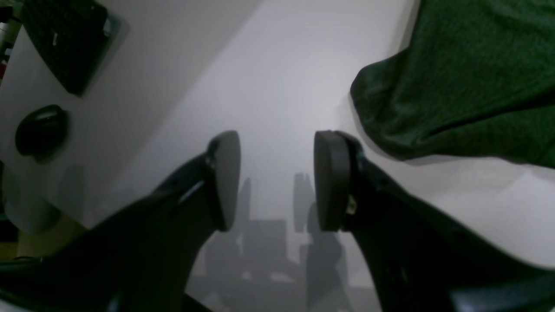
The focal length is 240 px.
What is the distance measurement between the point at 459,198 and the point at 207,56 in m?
0.260

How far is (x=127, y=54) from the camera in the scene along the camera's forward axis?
0.319 m

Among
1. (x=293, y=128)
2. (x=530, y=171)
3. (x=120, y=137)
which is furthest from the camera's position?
(x=120, y=137)

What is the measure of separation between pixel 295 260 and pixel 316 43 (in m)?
0.177

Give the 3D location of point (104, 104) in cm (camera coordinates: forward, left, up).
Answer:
(32.5, 24.7, 7.5)

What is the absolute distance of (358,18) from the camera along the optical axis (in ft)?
0.609

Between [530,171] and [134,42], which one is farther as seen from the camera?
[134,42]

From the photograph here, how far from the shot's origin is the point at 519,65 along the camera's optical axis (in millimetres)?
139

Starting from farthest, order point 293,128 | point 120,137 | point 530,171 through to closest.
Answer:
1. point 120,137
2. point 293,128
3. point 530,171

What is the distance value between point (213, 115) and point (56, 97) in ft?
1.138

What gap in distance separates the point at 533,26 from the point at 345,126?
4.87 inches

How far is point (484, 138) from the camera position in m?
0.137

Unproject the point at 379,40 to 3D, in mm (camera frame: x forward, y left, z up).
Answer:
(176, -73, 89)

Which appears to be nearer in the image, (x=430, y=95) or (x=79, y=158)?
(x=430, y=95)

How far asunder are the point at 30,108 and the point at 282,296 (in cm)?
55.4

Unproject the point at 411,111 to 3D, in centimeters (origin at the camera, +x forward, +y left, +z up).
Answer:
(16.0, -8.8, 3.2)

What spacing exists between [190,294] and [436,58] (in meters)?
0.278

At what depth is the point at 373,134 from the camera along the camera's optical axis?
0.559 ft

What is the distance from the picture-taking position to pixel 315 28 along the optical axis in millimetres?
202

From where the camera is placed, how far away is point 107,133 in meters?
0.313

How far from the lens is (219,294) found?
0.679ft

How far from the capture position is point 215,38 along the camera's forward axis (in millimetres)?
254

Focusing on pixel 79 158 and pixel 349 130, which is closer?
pixel 349 130
